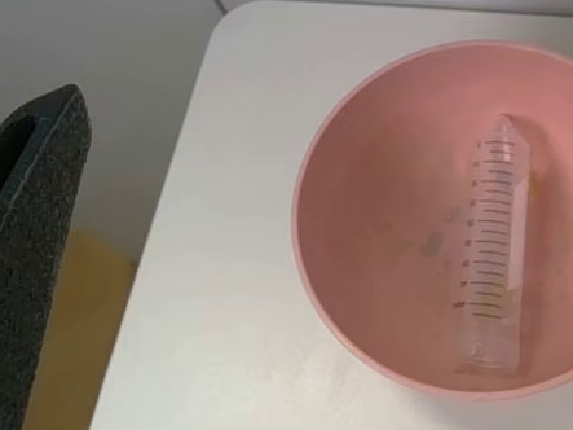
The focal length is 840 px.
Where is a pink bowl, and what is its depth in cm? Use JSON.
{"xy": [382, 193], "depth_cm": 39.2}
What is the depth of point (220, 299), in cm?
42.0
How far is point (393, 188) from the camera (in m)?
0.395
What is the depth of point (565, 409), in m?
0.366
